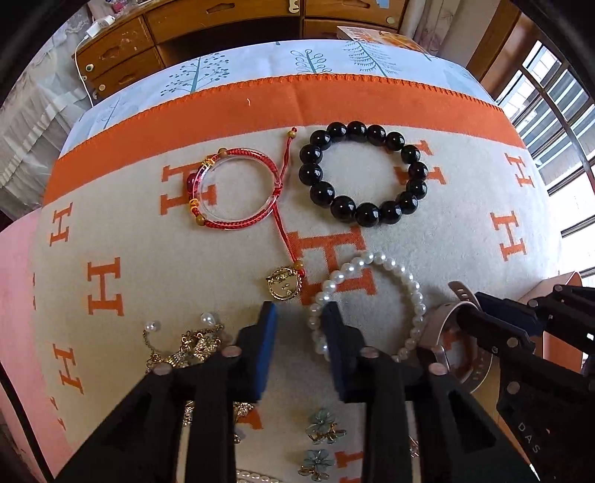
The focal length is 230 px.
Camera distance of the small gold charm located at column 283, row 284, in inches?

Somewhere near 5.1in.

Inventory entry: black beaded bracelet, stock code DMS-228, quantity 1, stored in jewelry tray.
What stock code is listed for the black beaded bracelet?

DMS-228

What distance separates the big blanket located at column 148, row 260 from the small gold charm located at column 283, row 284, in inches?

They're about 3.8in apart.

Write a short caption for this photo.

A robot gripper reaches over bracelets and other jewelry laid out on a cloth.

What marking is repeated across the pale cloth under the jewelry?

Orange letter H shapes are repeated across it.

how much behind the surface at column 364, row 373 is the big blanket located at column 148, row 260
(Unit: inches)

Something like 2.4in.

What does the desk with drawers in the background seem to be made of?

Brown wood

